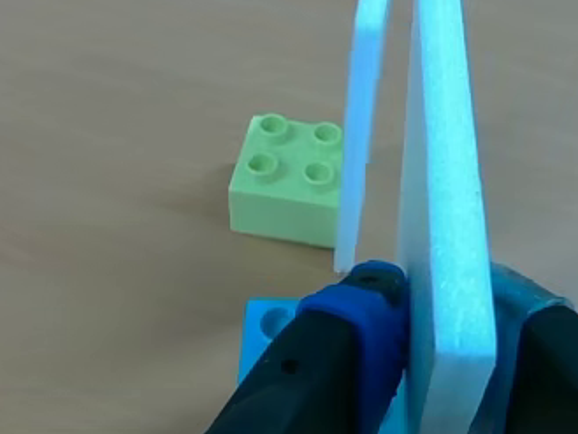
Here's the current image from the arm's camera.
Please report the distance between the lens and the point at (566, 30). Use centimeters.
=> 27.6
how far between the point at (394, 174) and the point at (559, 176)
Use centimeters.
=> 5.8
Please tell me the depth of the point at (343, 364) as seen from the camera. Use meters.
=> 0.096
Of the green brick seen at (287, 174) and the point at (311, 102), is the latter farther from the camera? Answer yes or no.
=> Yes.
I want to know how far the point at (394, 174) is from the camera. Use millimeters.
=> 223
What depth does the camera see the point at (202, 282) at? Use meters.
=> 0.193
